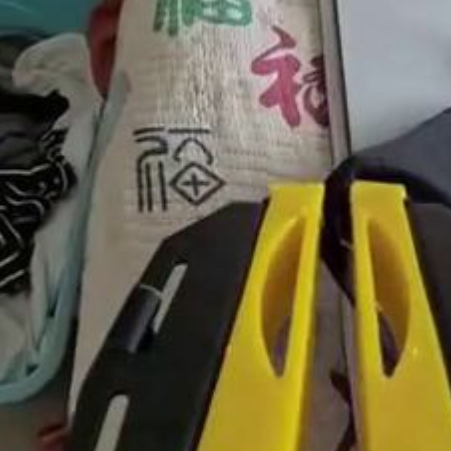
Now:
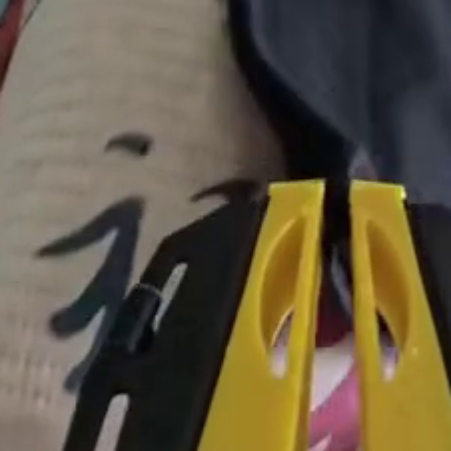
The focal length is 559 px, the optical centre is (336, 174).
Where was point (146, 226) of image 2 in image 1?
out of view
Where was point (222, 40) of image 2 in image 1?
hidden
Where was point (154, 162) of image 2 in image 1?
hidden
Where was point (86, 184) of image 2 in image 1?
out of view
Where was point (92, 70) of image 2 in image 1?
hidden
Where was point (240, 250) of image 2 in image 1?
on the gripper
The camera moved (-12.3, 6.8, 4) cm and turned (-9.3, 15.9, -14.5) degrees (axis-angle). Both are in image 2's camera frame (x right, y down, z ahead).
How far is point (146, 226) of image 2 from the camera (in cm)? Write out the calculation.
In image 1: out of view, so can't triangulate
Estimated depth: about 19.9 cm
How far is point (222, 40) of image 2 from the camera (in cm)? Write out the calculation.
In image 1: hidden, so can't triangulate
Estimated depth: about 24.2 cm
